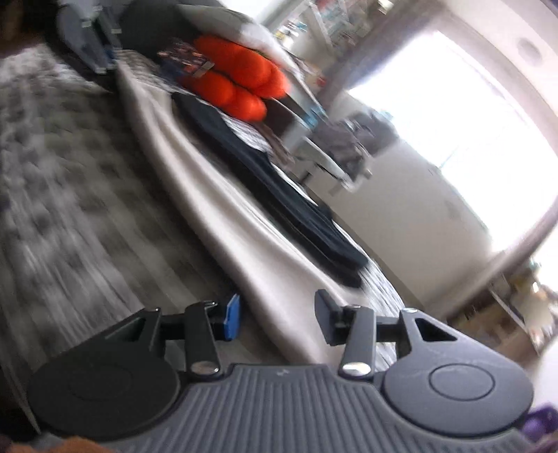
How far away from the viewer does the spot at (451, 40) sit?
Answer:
158.3 centimeters
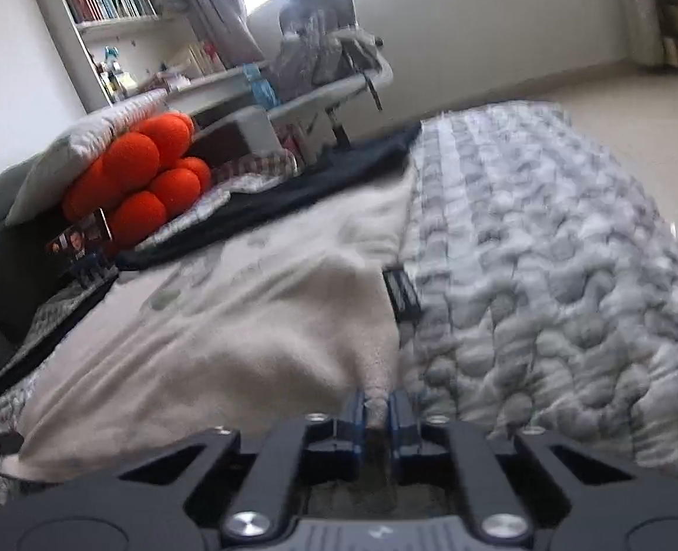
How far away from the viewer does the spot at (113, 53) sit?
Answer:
150.8 centimeters
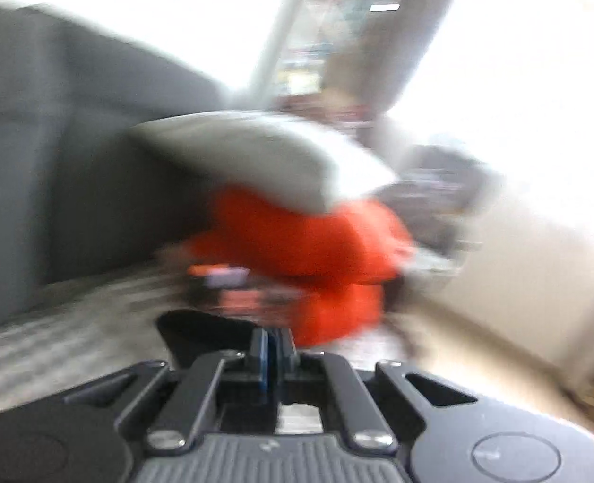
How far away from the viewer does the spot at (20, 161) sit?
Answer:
34.0 centimeters
